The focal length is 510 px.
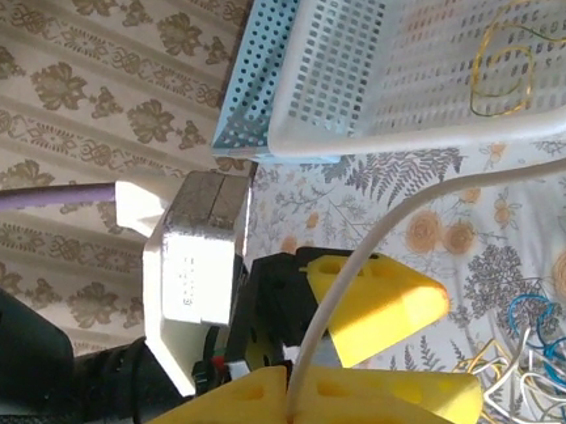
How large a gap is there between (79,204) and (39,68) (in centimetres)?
19.2

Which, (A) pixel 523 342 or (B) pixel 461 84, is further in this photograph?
(B) pixel 461 84

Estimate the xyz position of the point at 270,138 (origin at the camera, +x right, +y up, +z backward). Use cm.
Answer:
(-1.3, 7.7, -53.1)

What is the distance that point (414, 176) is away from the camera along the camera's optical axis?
0.492 meters

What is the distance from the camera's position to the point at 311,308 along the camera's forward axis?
0.227m

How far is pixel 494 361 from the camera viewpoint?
37.1 cm

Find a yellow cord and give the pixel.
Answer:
(515, 54)

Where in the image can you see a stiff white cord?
(490, 179)

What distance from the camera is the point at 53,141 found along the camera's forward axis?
0.693m

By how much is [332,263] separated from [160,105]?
23.48 inches

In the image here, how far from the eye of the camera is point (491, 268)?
1.297 ft

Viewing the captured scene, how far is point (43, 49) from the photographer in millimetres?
678

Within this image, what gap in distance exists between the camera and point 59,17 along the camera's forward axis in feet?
2.244

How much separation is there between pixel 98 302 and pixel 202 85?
36.2 cm

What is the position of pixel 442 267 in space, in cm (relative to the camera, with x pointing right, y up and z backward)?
(13.5, -4.7, -43.6)

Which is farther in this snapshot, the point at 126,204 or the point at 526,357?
the point at 526,357

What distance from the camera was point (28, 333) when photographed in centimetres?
19.0

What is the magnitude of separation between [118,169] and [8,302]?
578 mm

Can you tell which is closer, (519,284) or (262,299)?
(262,299)
